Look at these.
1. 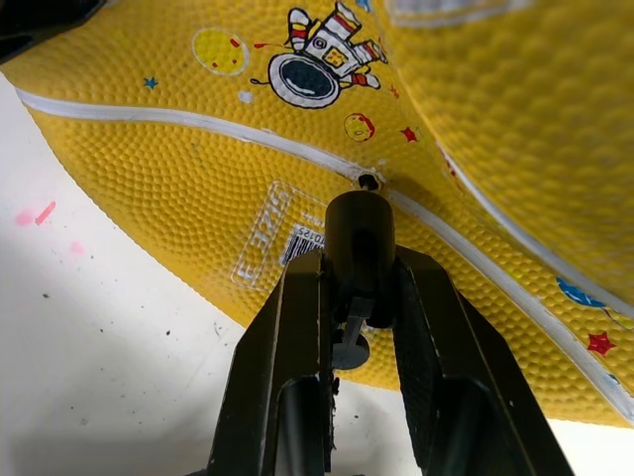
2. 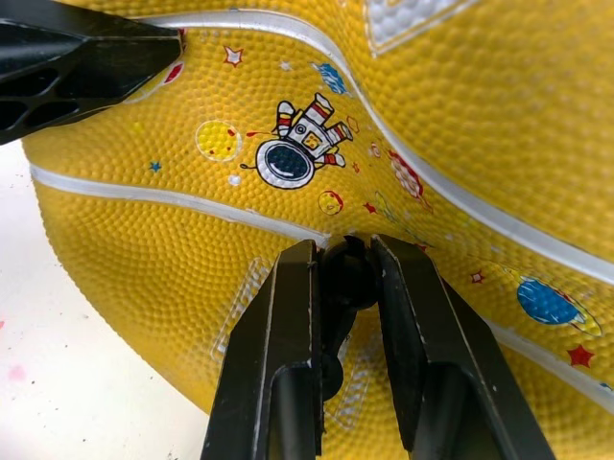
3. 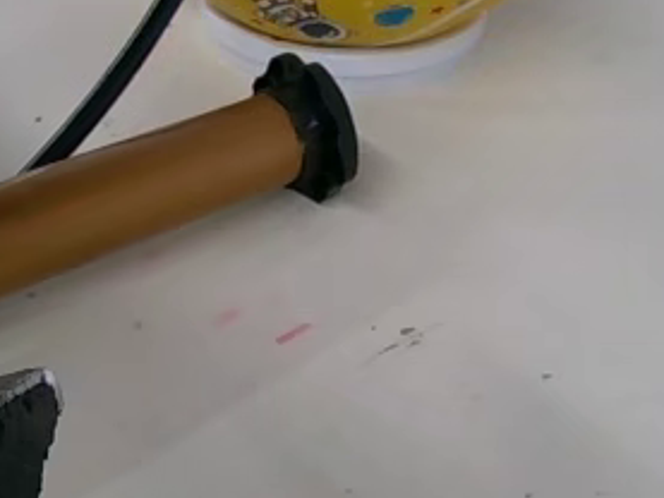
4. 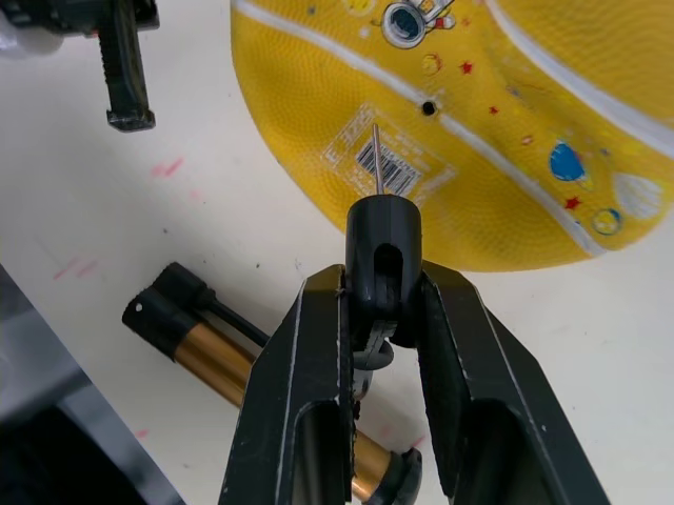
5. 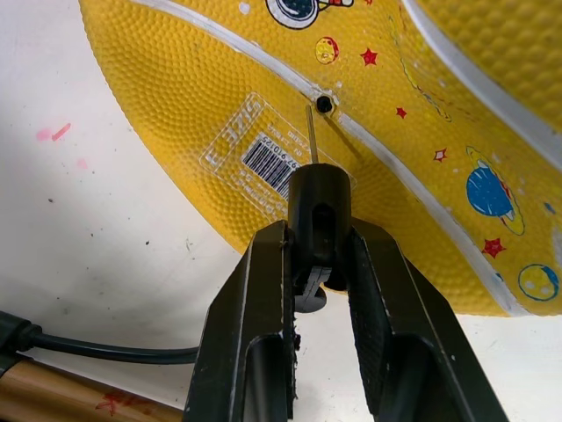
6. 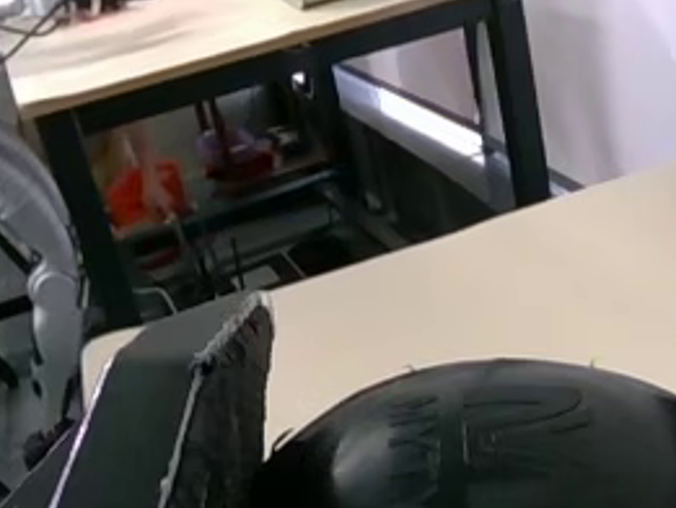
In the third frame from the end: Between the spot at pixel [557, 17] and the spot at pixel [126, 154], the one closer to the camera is the spot at pixel [557, 17].
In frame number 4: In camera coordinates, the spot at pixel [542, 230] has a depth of 14.5 cm.
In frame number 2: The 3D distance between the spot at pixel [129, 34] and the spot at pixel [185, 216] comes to 4.6 cm.
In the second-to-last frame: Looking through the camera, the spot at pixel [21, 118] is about 19.8 cm away.
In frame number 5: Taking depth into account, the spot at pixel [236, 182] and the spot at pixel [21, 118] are 16.1 cm apart.
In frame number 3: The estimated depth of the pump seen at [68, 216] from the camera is 24.5 cm.
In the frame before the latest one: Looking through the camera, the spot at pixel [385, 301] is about 6.6 cm away.
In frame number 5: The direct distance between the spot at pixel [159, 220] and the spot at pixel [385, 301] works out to 15.7 cm.
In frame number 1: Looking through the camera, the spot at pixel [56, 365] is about 19.1 cm away.
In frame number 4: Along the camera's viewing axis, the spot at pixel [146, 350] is 25.2 cm out.
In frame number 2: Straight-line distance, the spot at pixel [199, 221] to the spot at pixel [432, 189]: 6.5 cm.
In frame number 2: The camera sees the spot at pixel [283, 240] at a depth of 10.8 cm.
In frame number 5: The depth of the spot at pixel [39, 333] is 19.5 cm.
